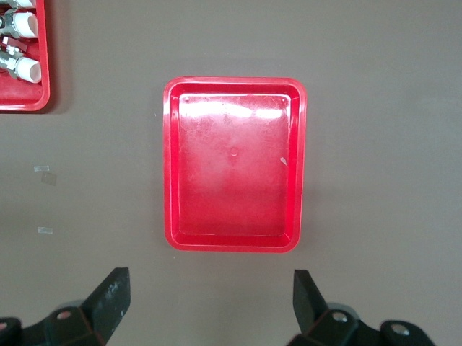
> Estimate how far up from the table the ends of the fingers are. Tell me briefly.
I'd estimate 0.40 m.
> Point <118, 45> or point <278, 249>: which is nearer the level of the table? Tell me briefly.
Point <118, 45> is lower.
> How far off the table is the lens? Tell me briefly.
It's 0.55 m up.
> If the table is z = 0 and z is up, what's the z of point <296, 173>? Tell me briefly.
Its height is 0.02 m.
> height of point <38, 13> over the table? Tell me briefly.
Its height is 0.03 m.
